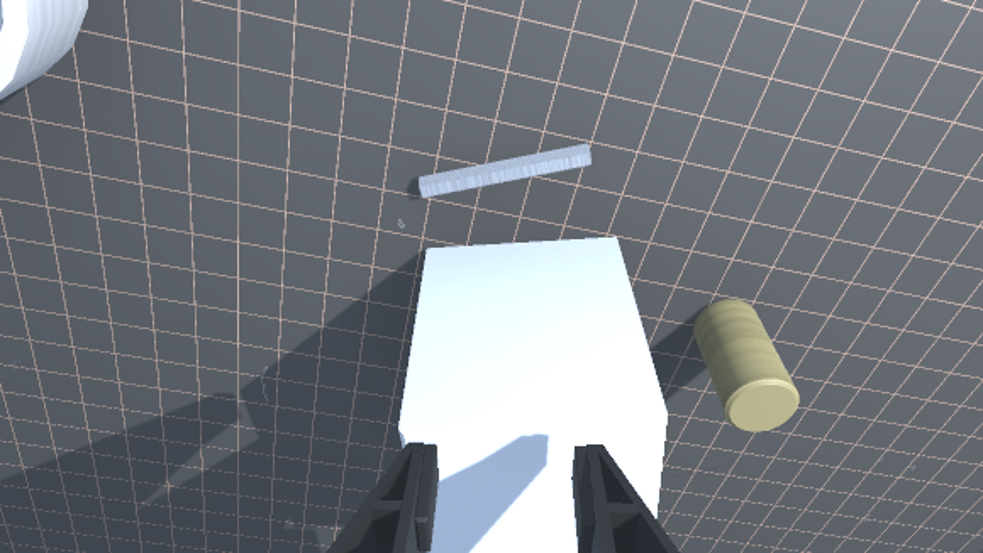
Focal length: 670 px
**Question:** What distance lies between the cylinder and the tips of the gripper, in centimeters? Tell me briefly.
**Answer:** The cylinder sits 8 centimeters from the gripper's fingertips.

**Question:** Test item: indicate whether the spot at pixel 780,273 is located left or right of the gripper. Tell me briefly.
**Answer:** Compared with the jaws, the spot at pixel 780,273 is off to the right.

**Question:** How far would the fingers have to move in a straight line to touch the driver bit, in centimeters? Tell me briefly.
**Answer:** The Euclidean distance from the gripper fingertips to the driver bit is 8 centimeters.

